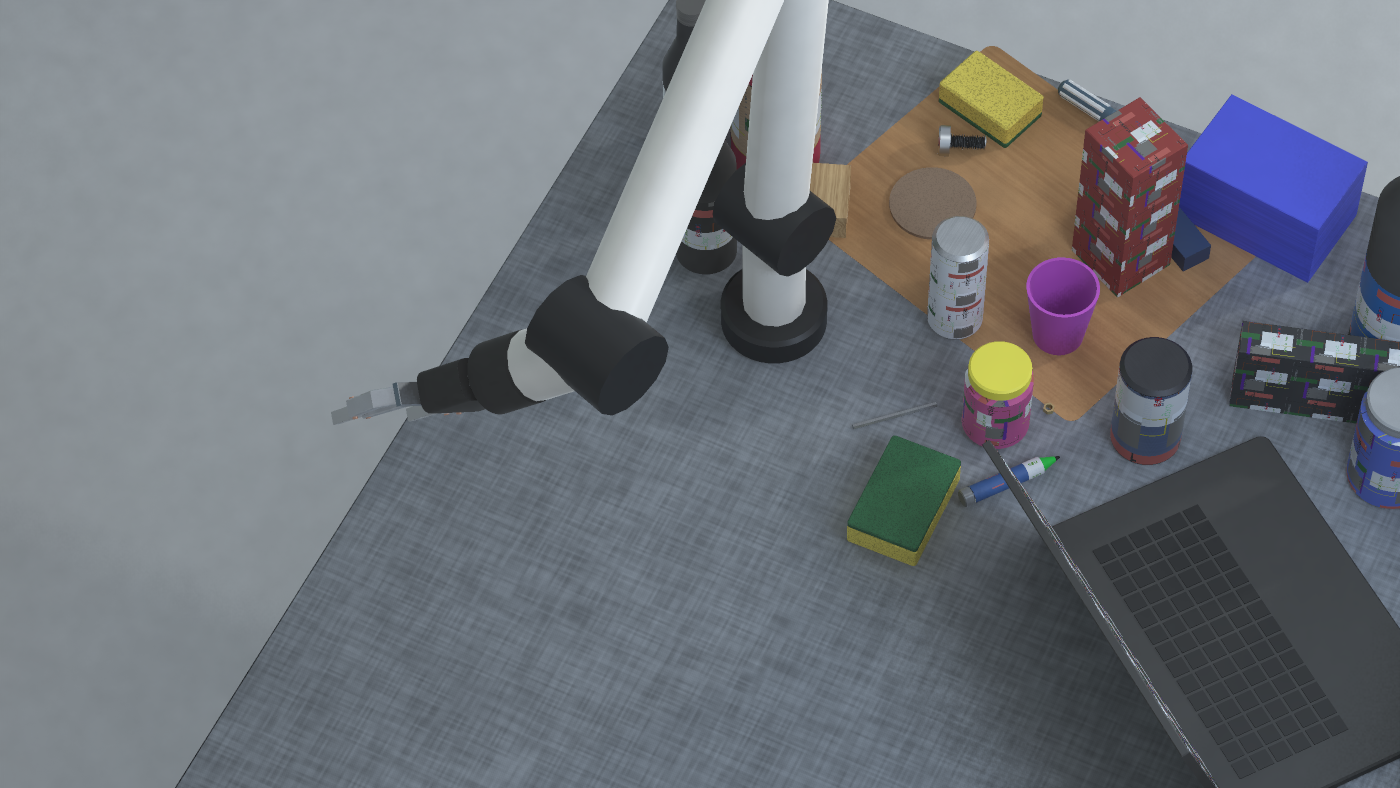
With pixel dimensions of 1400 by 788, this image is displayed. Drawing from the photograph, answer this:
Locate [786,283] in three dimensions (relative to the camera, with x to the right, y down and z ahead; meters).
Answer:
(0.080, -0.103, 3.554)

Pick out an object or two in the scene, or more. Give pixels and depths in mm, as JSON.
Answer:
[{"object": "coaster", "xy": [930, 200], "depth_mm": 3725}, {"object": "box", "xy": [1271, 187], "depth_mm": 3625}]

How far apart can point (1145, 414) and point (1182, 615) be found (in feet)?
0.612

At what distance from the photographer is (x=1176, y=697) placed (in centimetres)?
340.5

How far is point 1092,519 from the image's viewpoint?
3.510 meters

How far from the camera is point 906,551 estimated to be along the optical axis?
3.481 m

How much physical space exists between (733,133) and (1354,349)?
639 mm

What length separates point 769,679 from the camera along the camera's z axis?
343.5 centimetres

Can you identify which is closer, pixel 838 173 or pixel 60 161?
pixel 838 173

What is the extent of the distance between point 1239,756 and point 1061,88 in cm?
75.7

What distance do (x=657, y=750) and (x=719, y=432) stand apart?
0.342m

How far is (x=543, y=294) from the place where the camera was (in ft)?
12.056

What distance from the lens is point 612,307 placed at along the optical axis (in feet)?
9.836

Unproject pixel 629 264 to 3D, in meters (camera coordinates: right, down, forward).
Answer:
(-0.055, -0.102, 3.008)

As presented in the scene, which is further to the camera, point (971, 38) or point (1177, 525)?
point (971, 38)

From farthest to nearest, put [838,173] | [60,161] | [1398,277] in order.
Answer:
[60,161] → [838,173] → [1398,277]

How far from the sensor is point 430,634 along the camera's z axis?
3.466 meters

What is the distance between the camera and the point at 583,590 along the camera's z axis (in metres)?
3.490
